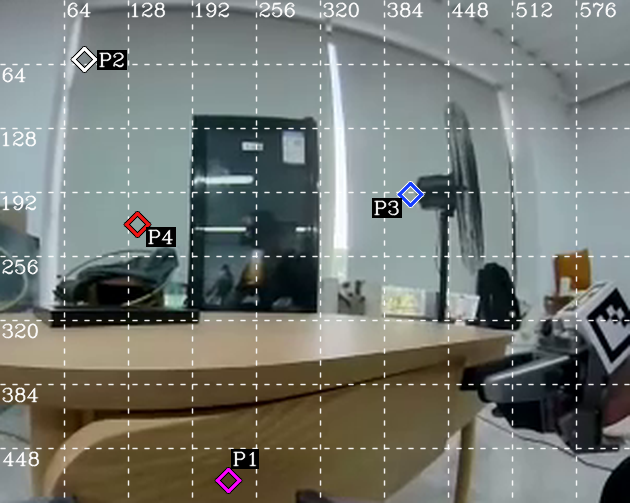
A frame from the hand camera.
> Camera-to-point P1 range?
It's 0.4ft away.
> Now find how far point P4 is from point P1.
Just about 6.0ft.
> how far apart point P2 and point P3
Straight line: 7.9ft.
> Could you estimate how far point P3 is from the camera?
Roughly 8.0ft from the viewpoint.
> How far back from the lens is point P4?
About 5.4ft from the camera.
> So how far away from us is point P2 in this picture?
Point P2 sits about 5.6ft away.
